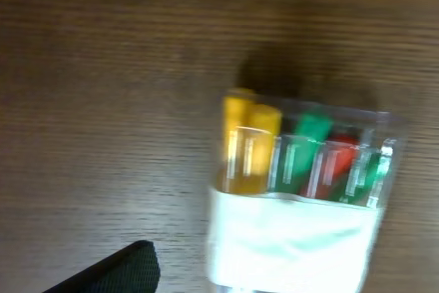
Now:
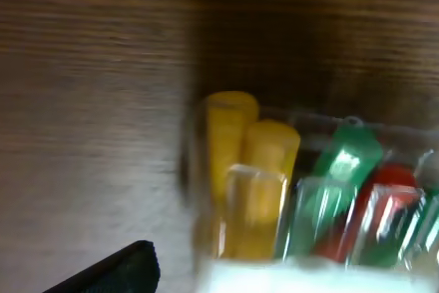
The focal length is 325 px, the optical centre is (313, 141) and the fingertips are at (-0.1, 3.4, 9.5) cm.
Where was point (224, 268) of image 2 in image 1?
[230, 199]
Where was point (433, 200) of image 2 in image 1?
[366, 152]
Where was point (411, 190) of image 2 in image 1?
[352, 145]
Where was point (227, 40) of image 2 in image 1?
[238, 57]
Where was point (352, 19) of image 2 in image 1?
[313, 44]
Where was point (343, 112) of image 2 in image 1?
[309, 100]
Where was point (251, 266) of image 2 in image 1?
[248, 197]
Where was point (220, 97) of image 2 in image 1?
[232, 89]
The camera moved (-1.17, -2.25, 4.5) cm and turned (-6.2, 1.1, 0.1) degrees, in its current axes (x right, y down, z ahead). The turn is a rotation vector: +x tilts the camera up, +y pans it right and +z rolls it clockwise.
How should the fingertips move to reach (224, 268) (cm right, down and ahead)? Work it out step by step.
Match in image 1: (230, 199)
Lens distortion: small
With the camera's turn undone = (230, 199) rotated by (6.2, -1.1, -0.1) degrees = (225, 164)
Parallax in y = 164 − 268 = -104 px
Pixels from centre = 164 − 141 = 23 px
Depth = (focal length × move down − pixels from centre × move ahead) ÷ parallax = (325 × (-2.25) − 23 × 4.5) ÷ (-104) = (-731.25 − 103.5) ÷ (-104) = -834.75 ÷ (-104) = 8.0 cm
Right of the camera = (x − centre x) × depth ÷ focal length = (224 − 313) × 8.0 ÷ 325 = -2.2 cm
Down from the camera = (y − centre y) × depth ÷ focal length = (268 − 141) × 8.0 ÷ 325 = 3.1 cm
Offset = (right, down, depth) − fingertips = (-2.2, 3.1, 8.0) − (-0.1, 3.4, 9.5) = (-2.1, -0.3, -1.5) cm
Between the fingers? maybe
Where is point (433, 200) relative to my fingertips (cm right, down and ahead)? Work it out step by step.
Match in image 1: (366, 152)
Lens distortion: small
With the camera's turn undone = (366, 152) rotated by (6.2, -1.1, -0.1) degrees = (360, 117)
Parallax in y = 117 − 200 = -83 px
Pixels from centre = 117 − 141 = -24 px
Depth = (focal length × move down − pixels from centre × move ahead) ÷ parallax = (325 × (-2.25) − (-24) × 4.5) ÷ (-83) = (-731.25 − (-108)) ÷ (-83) = -623.25 ÷ (-83) = 7.5 cm
Right of the camera = (x − centre x) × depth ÷ focal length = (433 − 313) × 7.5 ÷ 325 = 2.8 cm
Down from the camera = (y − centre y) × depth ÷ focal length = (200 − 141) × 7.5 ÷ 325 = 1.4 cm
Offset = (right, down, depth) − fingertips = (2.8, 1.4, 7.5) − (-0.1, 3.4, 9.5) = (2.9, -2.0, -2.0) cm
Between the fingers? no
